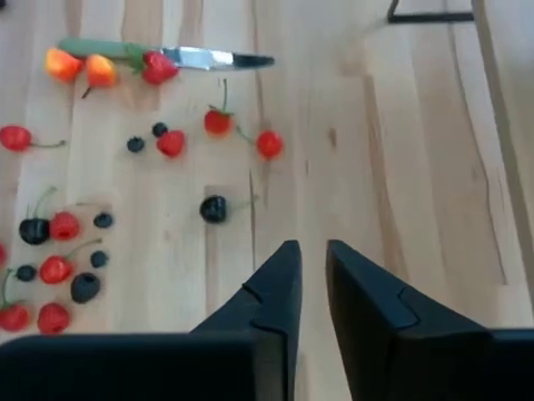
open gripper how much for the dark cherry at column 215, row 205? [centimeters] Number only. 2.5
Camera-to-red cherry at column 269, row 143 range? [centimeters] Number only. 33.7
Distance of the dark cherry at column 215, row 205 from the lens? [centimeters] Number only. 32.4
